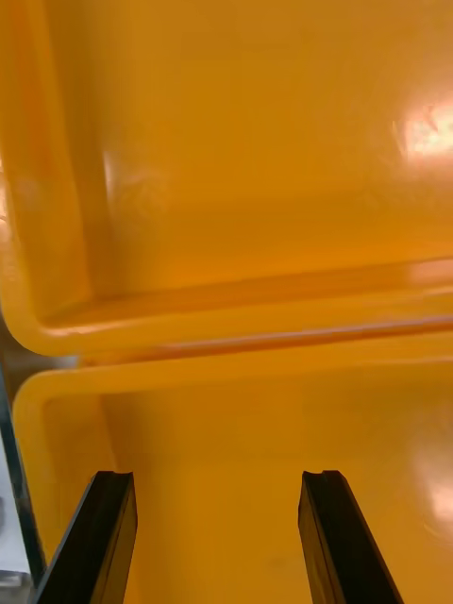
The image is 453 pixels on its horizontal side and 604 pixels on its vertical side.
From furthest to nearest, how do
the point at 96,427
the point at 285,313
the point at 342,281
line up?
the point at 96,427
the point at 342,281
the point at 285,313

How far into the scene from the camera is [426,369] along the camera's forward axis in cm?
24.1

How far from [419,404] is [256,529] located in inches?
5.72

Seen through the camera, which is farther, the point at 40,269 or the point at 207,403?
the point at 207,403

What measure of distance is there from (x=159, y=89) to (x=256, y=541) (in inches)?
12.29

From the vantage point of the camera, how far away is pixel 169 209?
0.770ft

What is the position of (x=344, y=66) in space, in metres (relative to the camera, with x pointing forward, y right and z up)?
(0.215, 0.074, 0.137)

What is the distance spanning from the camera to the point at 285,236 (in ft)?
0.76

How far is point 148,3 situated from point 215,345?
20.4 cm

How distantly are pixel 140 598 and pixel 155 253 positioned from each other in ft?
0.87

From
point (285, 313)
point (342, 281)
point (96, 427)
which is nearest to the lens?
point (285, 313)

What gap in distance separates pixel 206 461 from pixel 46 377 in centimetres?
13.1

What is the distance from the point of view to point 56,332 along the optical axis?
0.598 ft

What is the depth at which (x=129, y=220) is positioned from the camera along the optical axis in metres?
0.24

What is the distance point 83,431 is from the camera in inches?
9.01

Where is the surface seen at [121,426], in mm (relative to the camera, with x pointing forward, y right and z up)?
(260, -68, -87)

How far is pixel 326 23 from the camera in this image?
212 mm

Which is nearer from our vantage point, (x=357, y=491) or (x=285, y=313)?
(x=285, y=313)

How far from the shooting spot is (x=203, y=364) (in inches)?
7.13

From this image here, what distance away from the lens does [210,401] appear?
0.831 feet

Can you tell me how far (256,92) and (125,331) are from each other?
0.16 metres

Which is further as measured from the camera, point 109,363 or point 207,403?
point 207,403

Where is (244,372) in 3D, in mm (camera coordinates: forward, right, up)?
(181, 13, -34)
